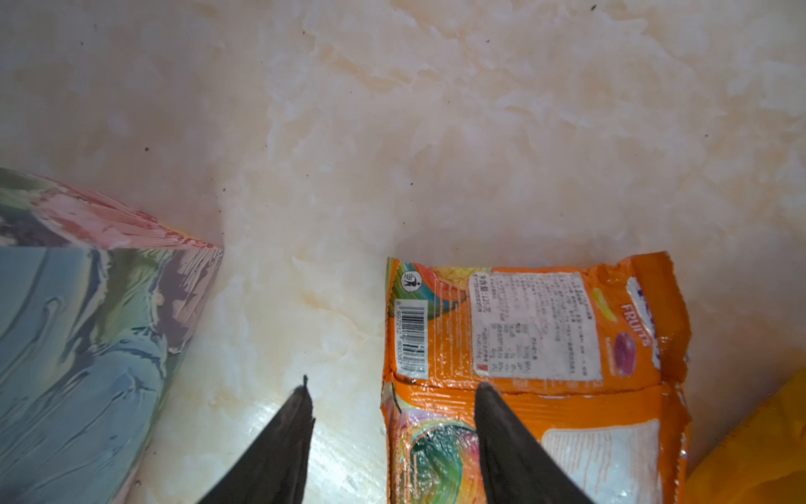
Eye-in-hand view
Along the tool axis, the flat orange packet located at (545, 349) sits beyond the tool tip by 3.6 cm.
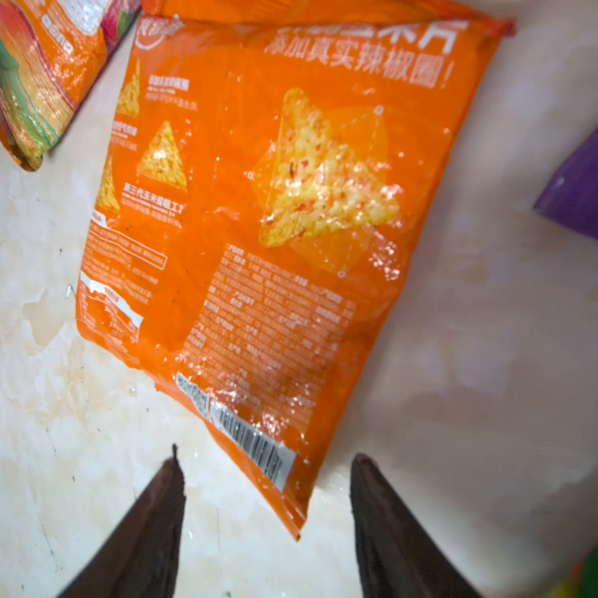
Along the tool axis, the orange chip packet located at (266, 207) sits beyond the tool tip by 3.9 cm.
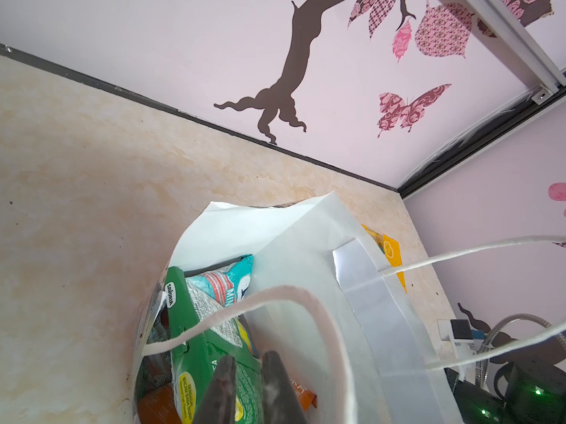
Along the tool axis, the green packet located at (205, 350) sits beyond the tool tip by 7.1 cm.
